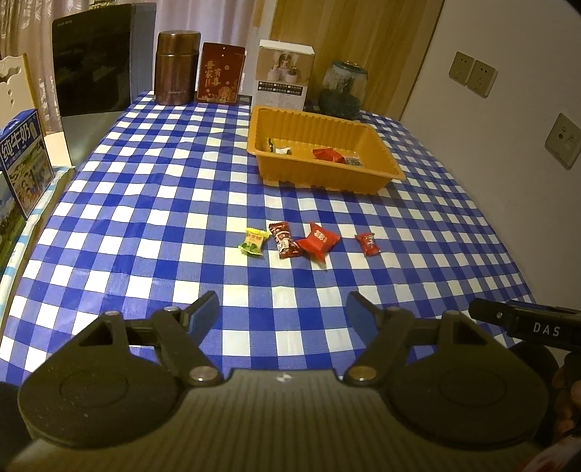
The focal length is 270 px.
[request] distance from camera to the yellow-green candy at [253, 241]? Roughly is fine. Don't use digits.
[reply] Three hundred thirty-five millimetres.
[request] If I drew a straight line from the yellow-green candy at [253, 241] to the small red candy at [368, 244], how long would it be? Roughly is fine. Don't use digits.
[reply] One hundred fifty-nine millimetres.
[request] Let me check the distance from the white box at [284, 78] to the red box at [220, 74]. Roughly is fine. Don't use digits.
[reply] One hundred sixty millimetres.
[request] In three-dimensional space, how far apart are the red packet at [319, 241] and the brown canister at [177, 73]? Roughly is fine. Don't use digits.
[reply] Five hundred thirty-nine millimetres.
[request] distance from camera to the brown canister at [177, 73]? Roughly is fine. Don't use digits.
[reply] Five hundred forty-four millimetres.
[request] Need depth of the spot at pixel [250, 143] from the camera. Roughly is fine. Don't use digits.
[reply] Four hundred three millimetres.
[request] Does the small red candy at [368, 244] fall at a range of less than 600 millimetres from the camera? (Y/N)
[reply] Y.
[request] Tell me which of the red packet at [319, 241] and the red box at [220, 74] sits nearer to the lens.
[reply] The red packet.
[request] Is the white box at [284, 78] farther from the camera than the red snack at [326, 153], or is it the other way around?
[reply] The white box.
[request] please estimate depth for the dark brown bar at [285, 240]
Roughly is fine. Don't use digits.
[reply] Three hundred forty-five millimetres.
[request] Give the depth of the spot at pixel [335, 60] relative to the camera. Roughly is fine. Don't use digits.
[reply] Six hundred seventy-eight millimetres.
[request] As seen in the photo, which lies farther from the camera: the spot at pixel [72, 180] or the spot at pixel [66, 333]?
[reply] The spot at pixel [72, 180].
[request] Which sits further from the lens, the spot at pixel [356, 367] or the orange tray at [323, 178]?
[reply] The orange tray at [323, 178].
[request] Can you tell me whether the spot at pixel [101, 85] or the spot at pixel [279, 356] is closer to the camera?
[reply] The spot at pixel [279, 356].
